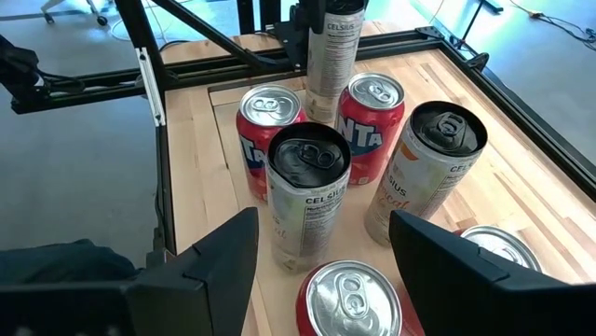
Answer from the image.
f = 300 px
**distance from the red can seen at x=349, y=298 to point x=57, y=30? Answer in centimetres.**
313.0 cm.

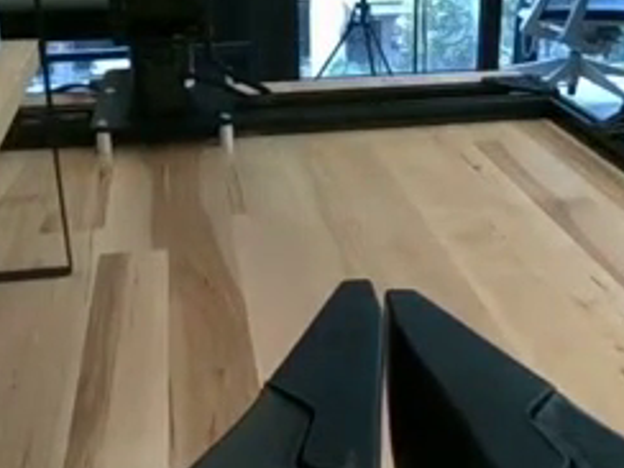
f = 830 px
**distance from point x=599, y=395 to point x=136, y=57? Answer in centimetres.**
49.7 cm.

